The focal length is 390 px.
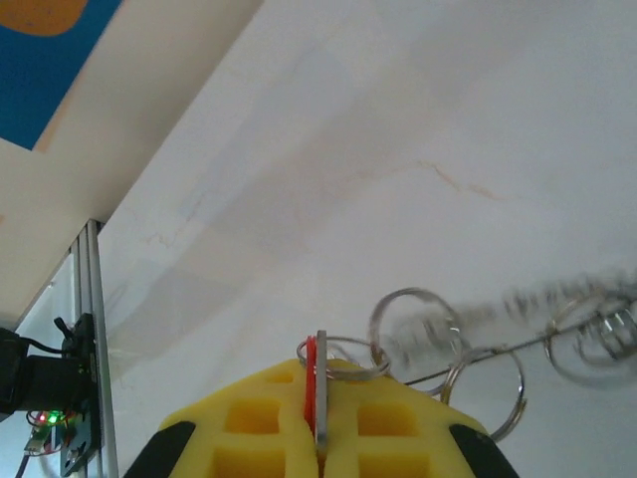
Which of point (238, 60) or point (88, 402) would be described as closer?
point (88, 402)

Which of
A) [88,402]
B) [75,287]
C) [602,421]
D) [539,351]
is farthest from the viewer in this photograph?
[75,287]

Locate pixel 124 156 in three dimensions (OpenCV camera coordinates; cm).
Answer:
(-32.0, -13.7, 65.0)

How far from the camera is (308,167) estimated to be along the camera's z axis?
14.03 inches

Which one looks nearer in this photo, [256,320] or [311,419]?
[311,419]

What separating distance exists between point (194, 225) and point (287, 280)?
179mm

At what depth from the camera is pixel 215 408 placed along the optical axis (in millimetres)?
68

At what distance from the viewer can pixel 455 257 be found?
23.8cm

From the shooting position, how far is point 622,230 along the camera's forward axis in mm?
188

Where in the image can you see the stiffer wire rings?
[413, 321]

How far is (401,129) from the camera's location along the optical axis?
0.986 feet

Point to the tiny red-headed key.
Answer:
(311, 373)

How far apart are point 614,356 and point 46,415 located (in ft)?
1.86

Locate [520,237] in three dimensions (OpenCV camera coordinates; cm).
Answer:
(11.4, -0.1, 21.8)

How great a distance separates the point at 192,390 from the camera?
352 millimetres

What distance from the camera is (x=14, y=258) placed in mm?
676

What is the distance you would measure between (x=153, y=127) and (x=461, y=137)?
53.8cm

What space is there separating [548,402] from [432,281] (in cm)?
8.7

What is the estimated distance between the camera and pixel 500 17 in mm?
276
